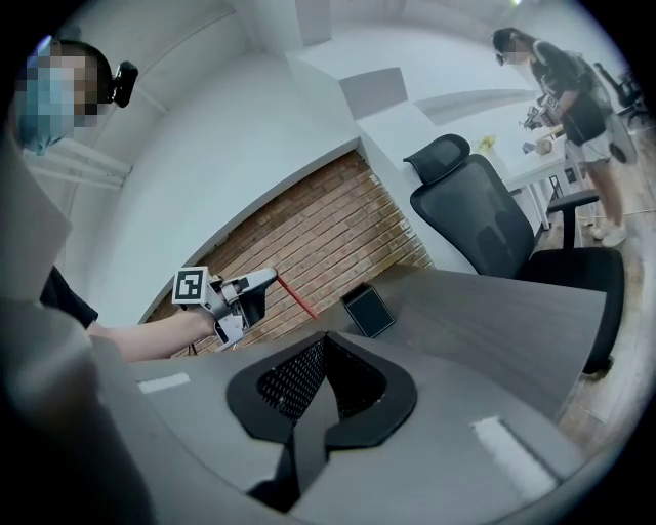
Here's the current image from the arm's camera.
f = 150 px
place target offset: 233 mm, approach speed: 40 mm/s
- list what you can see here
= two people, handheld gripper with a square marker, thin red stick, small dark rectangular object, grey desk, black chair, white table, brick-patterned wall
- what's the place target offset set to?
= The place target offset is 233 mm.
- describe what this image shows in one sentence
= A fisheye view over a grey desk where a masked person holds a gripper device with a thin red stick, with a black office chair, a brick-patterned wall and another person standing in the background.
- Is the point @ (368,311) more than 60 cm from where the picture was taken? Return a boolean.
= false
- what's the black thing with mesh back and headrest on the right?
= An office chair
